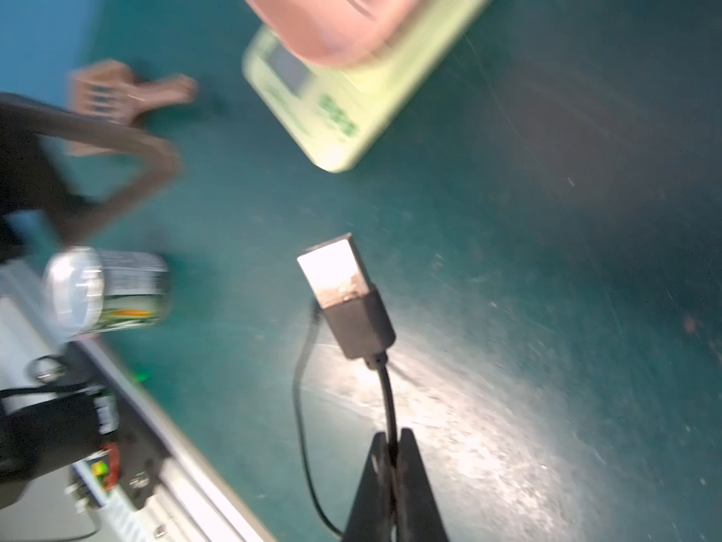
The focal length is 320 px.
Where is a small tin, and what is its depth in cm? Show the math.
Pixel: (105, 287)
Opposite edges: (103, 250), (113, 330)
Size in the image = √((113 - 103)² + (330 - 250)²) = 81 px
Real size ≈ 6.8 cm
Distance = focal length · real size / size in the image = 320 · 6.8 / 81 = 26.9 cm
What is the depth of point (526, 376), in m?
0.202
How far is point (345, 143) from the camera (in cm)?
23.8
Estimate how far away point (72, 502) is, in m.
0.382
